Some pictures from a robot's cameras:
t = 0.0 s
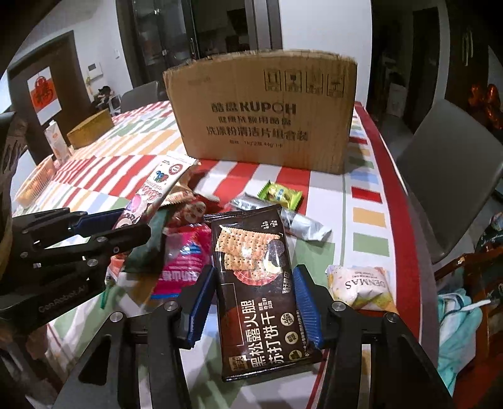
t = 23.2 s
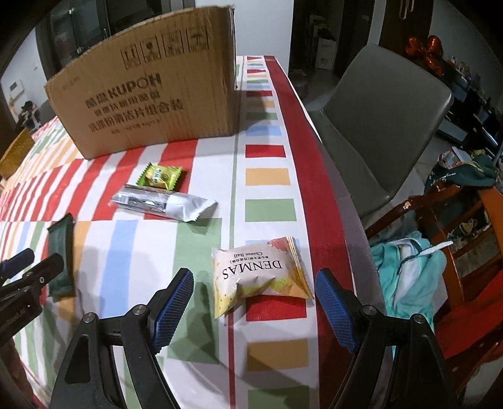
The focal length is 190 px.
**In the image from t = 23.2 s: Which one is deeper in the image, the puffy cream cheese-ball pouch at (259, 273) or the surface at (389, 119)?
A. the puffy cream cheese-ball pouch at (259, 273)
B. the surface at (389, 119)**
B

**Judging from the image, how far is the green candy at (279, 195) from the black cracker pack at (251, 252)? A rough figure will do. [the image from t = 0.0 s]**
4 inches.

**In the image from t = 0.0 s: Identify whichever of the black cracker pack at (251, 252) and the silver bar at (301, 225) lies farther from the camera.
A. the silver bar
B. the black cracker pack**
A

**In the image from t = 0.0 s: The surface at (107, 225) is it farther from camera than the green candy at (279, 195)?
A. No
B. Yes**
A

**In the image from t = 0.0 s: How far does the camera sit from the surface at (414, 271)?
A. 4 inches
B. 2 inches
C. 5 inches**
C

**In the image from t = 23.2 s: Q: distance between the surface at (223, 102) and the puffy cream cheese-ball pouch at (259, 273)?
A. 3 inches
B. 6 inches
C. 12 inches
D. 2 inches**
B

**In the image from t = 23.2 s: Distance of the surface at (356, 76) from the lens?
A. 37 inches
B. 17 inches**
B

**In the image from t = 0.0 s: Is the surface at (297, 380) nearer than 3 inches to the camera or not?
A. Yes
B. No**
B

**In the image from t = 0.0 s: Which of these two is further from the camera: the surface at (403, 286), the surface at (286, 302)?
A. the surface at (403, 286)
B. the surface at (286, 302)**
A

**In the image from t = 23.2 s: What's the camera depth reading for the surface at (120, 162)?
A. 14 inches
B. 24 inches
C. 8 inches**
C

